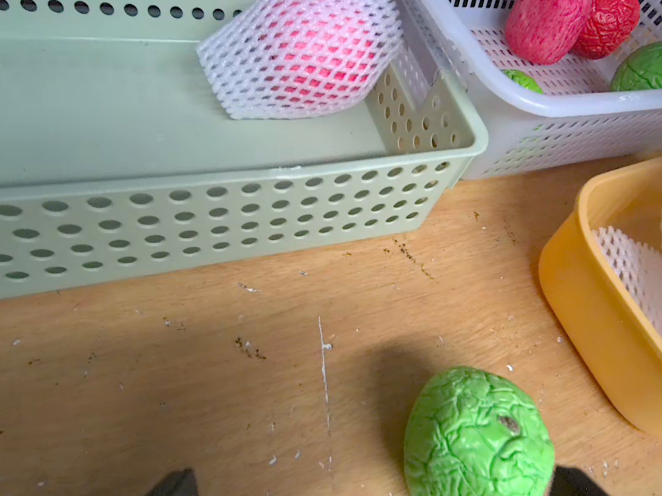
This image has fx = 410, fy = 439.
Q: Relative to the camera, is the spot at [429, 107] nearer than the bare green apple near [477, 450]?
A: no
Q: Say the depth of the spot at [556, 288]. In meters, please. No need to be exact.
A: Depth: 0.26 meters.
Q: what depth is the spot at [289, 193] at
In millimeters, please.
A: Around 199 millimeters.
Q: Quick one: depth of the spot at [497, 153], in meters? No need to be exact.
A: The spot at [497, 153] sits about 0.27 meters away.
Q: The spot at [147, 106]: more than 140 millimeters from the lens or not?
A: yes
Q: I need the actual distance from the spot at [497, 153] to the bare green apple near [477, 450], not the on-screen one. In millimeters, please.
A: Close to 184 millimeters.
